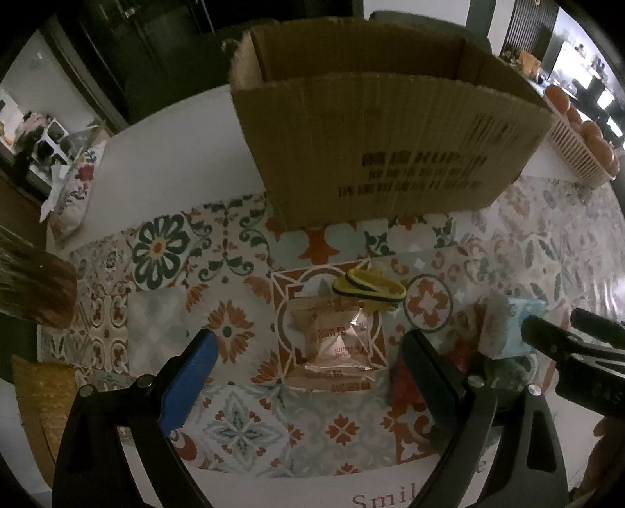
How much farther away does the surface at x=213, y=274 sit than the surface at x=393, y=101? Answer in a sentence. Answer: The surface at x=213, y=274 is farther from the camera than the surface at x=393, y=101 by 13.0cm.
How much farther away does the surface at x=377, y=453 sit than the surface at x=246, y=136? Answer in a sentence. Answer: The surface at x=377, y=453 is farther from the camera than the surface at x=246, y=136 by 4.6cm.
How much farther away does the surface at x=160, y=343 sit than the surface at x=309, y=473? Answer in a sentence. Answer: The surface at x=160, y=343 is farther from the camera than the surface at x=309, y=473 by 4.9cm.
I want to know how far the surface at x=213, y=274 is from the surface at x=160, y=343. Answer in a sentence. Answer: Measured in 3D, the distance from the surface at x=213, y=274 to the surface at x=160, y=343 is 9.6cm.
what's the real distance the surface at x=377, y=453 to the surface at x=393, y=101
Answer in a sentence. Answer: The segment joining the surface at x=377, y=453 and the surface at x=393, y=101 has a length of 25.5cm.
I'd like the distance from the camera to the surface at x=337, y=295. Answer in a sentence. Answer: Measured from the camera, the surface at x=337, y=295 is 19.2cm away.
